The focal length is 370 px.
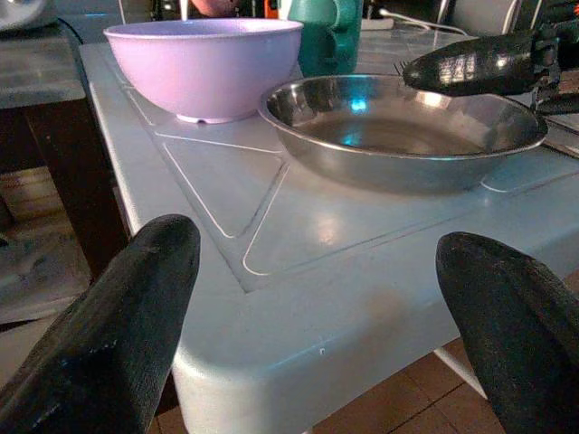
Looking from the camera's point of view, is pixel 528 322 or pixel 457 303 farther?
pixel 457 303

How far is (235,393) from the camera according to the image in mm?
103

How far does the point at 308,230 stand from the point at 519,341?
0.097 meters

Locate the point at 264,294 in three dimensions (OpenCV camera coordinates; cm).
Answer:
(-0.9, 2.6, 12.4)

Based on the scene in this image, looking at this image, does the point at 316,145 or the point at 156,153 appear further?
the point at 156,153

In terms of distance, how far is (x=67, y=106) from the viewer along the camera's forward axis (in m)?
0.408

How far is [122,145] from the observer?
242 millimetres

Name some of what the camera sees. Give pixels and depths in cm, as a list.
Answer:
- plate [398,126]: 25.1 cm

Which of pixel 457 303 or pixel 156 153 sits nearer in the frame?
pixel 457 303

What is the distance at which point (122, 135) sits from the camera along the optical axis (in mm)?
258

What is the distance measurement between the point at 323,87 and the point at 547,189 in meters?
0.152

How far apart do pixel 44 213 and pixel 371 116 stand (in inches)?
38.28

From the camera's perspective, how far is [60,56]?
51.3cm

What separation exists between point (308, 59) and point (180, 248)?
289 millimetres

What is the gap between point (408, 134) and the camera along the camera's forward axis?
0.244 meters

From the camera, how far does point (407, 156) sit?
15.7cm

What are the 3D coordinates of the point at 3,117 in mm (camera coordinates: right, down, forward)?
(-307, -106, 389)

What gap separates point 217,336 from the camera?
0.110 metres
